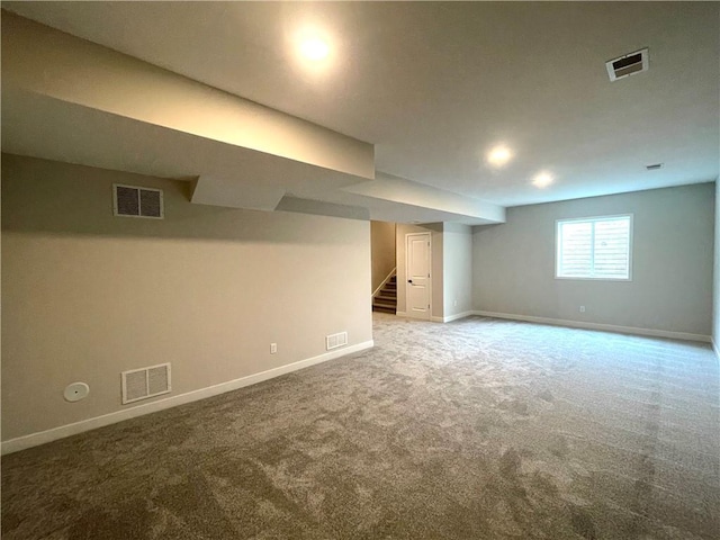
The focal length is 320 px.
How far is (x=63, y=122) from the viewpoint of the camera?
6.19 feet

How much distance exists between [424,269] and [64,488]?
6.65m

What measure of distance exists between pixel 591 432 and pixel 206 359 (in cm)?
367

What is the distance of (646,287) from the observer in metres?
5.70

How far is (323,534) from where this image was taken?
163 centimetres

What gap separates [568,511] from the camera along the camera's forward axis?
1752 mm

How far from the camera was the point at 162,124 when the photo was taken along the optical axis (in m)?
1.93

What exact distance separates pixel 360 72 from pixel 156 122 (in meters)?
1.28

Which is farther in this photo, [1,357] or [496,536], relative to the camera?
[1,357]

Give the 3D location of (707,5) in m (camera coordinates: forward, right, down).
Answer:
(1.50, 1.65, -1.26)

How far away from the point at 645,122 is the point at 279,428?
4.17m

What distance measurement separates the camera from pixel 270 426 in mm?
2727

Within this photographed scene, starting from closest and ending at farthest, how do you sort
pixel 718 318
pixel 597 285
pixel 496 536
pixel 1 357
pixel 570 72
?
pixel 496 536, pixel 570 72, pixel 1 357, pixel 718 318, pixel 597 285

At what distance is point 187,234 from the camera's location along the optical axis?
332 centimetres

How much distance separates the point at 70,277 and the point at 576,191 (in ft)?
23.5

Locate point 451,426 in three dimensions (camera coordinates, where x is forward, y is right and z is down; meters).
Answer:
(2.67, 0.77, 1.33)

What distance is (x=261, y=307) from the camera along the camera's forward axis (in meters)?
3.89

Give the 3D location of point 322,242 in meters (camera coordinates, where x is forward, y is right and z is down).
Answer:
(4.57, -0.55, -0.40)

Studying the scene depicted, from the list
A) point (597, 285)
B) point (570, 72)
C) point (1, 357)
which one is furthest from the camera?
point (597, 285)

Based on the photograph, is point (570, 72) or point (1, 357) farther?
point (1, 357)

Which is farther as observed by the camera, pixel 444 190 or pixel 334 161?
pixel 444 190

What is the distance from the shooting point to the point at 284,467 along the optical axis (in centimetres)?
218

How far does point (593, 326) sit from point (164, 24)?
771cm
